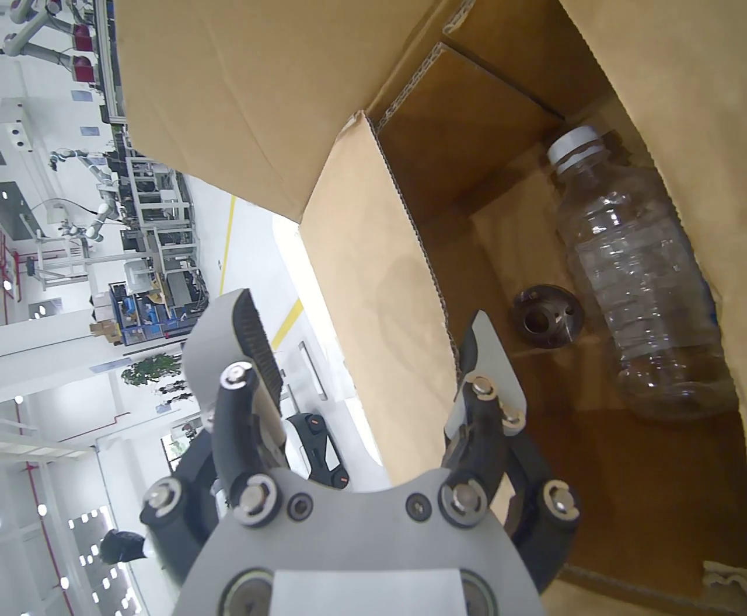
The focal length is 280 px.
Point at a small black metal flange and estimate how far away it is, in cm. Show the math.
Pixel: (548, 314)
Opposite edges: (548, 284), (548, 349)
Size in pixels = 349 - 284 = 65 px
Real size ~ 5.3 cm
Depth = focal length * real size / size in pixels = 280 * 5.3 / 65 = 22.8 cm
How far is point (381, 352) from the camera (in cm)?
17.8
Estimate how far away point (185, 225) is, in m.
4.249
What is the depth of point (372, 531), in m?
0.054
